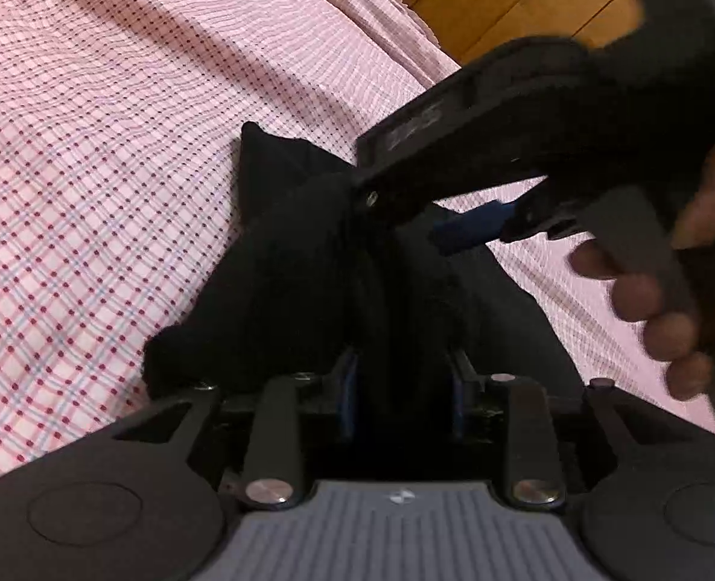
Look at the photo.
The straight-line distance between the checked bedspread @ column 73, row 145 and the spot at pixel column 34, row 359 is 98 millimeters.
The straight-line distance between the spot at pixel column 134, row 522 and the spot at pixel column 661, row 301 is 147 millimeters.
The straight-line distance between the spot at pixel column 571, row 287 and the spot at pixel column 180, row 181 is 480 millimeters.
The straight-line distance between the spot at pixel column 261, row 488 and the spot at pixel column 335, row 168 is 258 millimeters.
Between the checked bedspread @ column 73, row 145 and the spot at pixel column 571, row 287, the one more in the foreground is the checked bedspread @ column 73, row 145.
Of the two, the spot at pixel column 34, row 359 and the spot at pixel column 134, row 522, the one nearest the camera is the spot at pixel column 134, row 522.
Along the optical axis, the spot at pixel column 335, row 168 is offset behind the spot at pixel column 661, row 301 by 177 millimeters.
